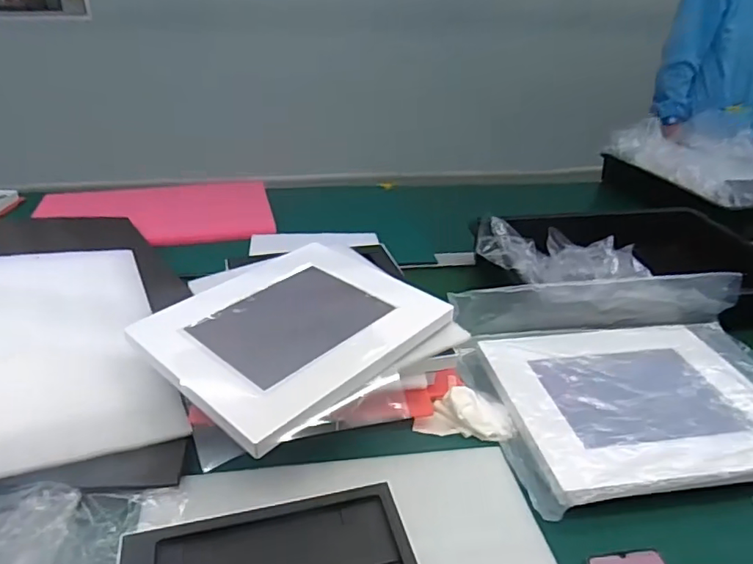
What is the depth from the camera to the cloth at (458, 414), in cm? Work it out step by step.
Edges: (415, 419), (515, 430)
Real size parallel to the image plane ~ 12.0 cm
Size in the image = sqrt((515 - 415)**2 + (430 - 419)**2) = 101 px
Focal length ~ 550 px
Distance = focal length * real size / size in the image = 550 * 12.0 / 101 = 65.3 cm
